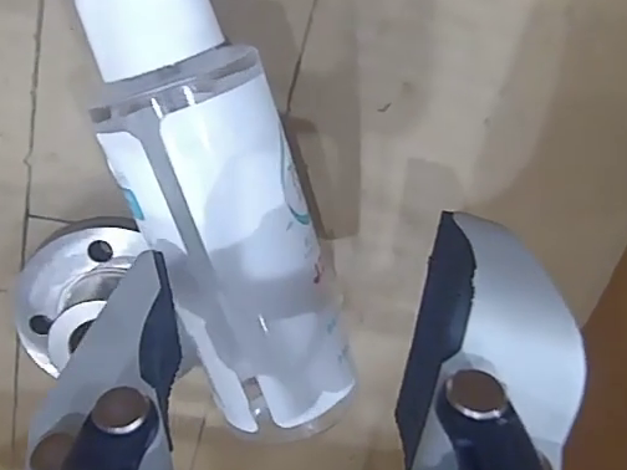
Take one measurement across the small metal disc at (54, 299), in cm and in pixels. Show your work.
Real size ≈ 4.3 cm
Edges: (23, 346), (109, 222)
Apparent size = √((109 − 23)² + (346 − 222)²) = 151 px
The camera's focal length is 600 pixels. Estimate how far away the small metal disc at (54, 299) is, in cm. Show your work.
Depth = focal length × real size ÷ apparent size = 600 × 4.3 ÷ 151 = 17.1 cm
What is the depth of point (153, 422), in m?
0.088
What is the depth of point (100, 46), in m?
0.123
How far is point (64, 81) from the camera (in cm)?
15.0
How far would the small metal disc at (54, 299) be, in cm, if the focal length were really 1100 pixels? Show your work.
Depth = focal length × real size ÷ apparent size = 1100 × 4.3 ÷ 151 = 31.3 cm
